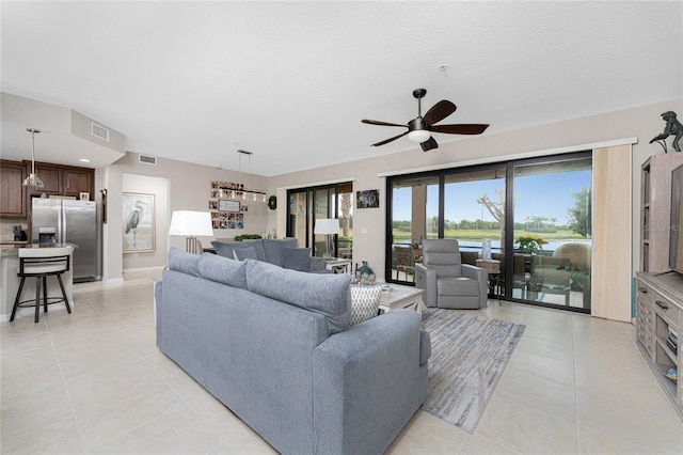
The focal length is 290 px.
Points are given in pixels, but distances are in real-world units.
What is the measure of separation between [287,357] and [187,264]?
1401 millimetres

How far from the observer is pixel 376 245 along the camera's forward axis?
6.03 metres

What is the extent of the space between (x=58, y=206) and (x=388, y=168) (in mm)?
6340

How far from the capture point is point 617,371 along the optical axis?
2.37 metres

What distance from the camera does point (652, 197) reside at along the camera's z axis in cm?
296

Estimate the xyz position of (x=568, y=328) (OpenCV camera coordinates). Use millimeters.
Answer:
(2660, 1183, 3357)

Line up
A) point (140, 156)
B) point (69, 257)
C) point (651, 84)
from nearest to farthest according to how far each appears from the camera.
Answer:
point (651, 84) < point (69, 257) < point (140, 156)

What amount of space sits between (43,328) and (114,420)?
2475 mm

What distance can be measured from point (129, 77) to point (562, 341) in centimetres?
527

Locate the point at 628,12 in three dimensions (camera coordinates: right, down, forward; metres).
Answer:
(2.03, -1.52, 2.03)

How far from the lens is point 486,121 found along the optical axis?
13.3 ft

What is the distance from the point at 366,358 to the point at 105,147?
530 cm

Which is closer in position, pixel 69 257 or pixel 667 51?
pixel 667 51

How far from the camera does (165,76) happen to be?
2949mm

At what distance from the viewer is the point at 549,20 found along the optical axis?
212 centimetres

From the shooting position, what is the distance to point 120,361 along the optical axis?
2.48 metres

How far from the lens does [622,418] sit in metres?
1.79

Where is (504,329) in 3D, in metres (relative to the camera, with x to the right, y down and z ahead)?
(1.87, 1.17, 3.29)

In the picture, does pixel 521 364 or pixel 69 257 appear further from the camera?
pixel 69 257

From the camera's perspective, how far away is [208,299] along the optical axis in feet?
6.32

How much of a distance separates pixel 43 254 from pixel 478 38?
17.3 feet

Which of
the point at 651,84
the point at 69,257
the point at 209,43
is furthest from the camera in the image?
the point at 69,257

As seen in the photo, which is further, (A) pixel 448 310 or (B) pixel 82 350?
(A) pixel 448 310
